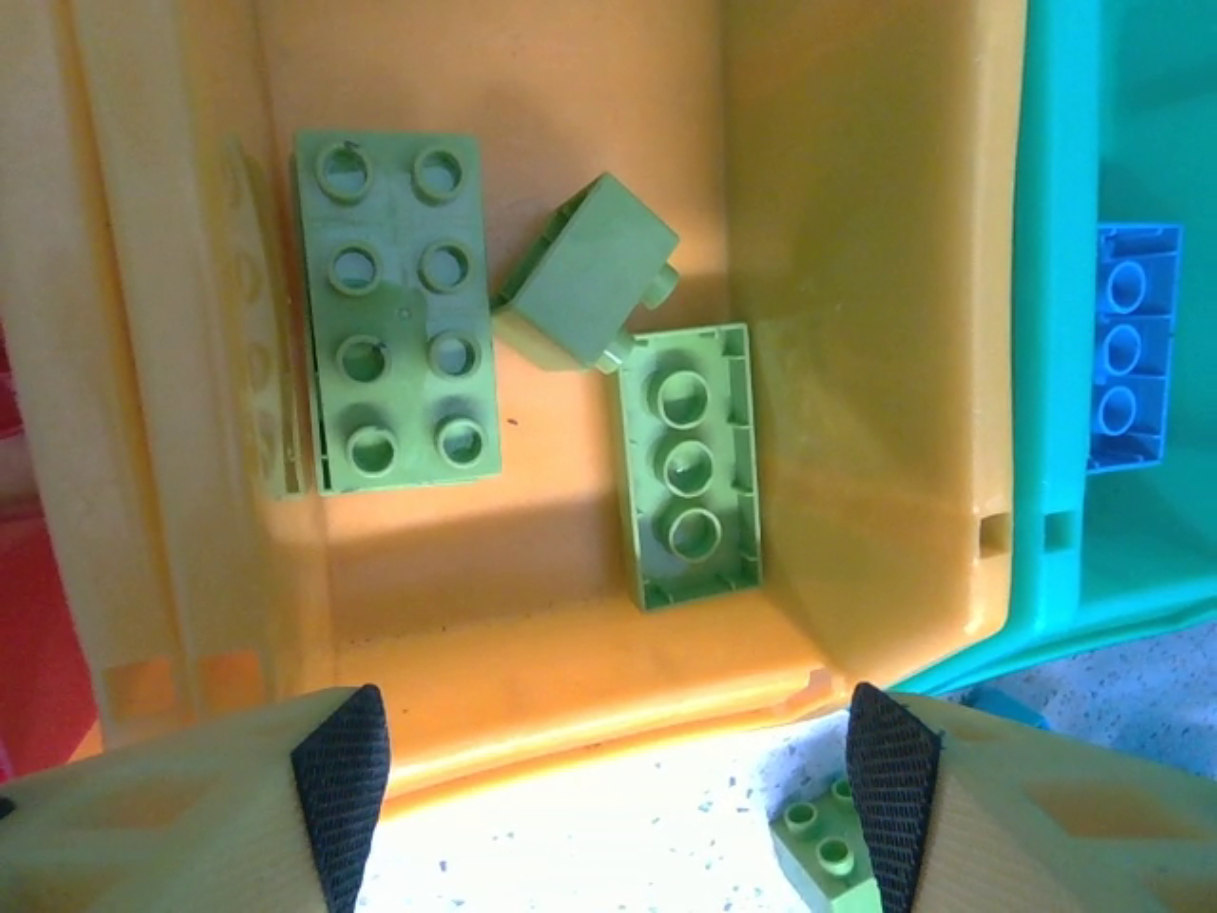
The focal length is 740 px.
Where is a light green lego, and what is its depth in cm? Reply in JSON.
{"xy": [390, 200], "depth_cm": 13.0}
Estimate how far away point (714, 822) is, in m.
0.21
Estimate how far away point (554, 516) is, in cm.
17.4
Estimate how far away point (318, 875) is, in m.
0.08
